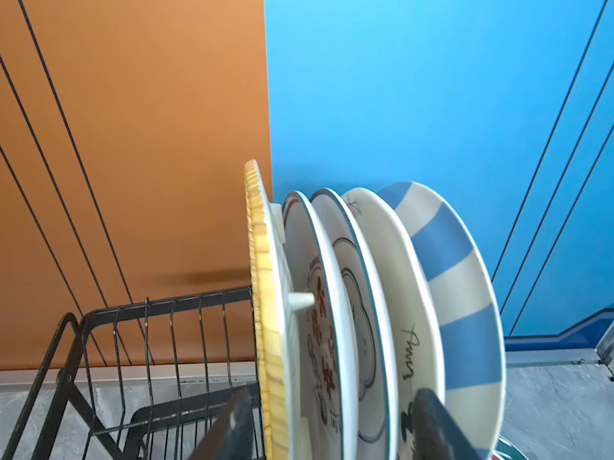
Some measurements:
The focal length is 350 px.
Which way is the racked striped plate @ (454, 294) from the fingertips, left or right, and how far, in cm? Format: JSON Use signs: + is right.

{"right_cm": 7.2}

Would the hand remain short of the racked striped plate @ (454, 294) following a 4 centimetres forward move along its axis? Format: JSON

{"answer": true}

